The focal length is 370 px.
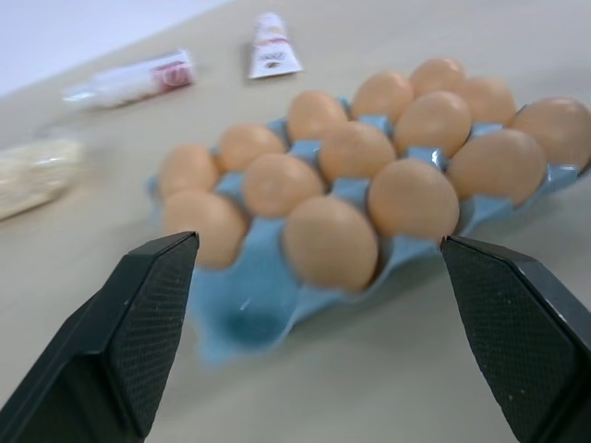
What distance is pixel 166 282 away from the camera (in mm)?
79

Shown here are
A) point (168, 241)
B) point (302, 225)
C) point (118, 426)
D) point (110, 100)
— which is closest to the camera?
point (118, 426)

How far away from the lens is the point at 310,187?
7.04 inches

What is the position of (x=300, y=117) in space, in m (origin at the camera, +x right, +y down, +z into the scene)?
(0.003, -0.062, 0.215)

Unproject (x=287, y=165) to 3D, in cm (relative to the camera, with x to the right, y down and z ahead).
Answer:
(-0.4, -2.8, 17.9)

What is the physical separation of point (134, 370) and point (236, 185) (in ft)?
0.46

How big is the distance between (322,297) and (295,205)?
0.05 meters

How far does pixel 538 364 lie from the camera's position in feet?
0.21

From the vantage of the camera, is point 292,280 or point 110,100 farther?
point 110,100

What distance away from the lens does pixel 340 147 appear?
0.18 meters

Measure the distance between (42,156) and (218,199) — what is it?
0.21 metres

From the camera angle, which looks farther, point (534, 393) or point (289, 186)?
point (289, 186)

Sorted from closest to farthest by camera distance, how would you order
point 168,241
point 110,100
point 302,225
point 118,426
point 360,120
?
1. point 118,426
2. point 168,241
3. point 302,225
4. point 360,120
5. point 110,100

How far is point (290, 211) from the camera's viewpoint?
0.17 m

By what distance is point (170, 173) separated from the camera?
20.0 cm

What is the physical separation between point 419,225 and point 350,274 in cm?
3.6

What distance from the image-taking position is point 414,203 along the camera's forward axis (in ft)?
0.50

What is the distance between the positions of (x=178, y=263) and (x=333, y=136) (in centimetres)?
12.5

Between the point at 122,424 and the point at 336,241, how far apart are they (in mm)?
100

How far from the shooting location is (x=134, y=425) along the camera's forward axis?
0.213ft

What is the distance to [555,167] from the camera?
0.17m

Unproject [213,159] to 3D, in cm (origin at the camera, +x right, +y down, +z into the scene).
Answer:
(-4.8, -3.8, 21.4)

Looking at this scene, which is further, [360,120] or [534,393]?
[360,120]
